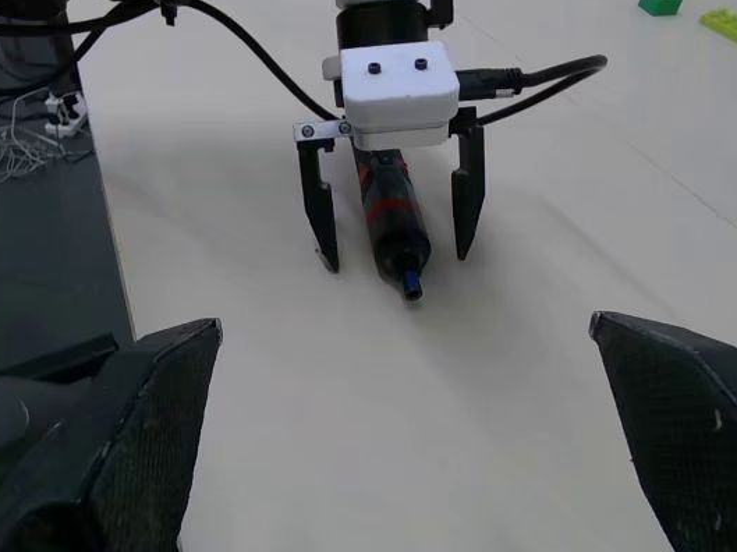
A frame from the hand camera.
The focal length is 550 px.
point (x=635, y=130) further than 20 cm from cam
Yes
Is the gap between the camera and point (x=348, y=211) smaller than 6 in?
No
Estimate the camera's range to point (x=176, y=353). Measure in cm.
Somewhere near 8.0 cm.
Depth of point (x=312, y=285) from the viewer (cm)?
The camera is 31.0 cm from point (x=312, y=285).
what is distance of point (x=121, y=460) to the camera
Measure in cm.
6.1 cm from the camera.
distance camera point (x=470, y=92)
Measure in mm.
It's about 254 mm away.
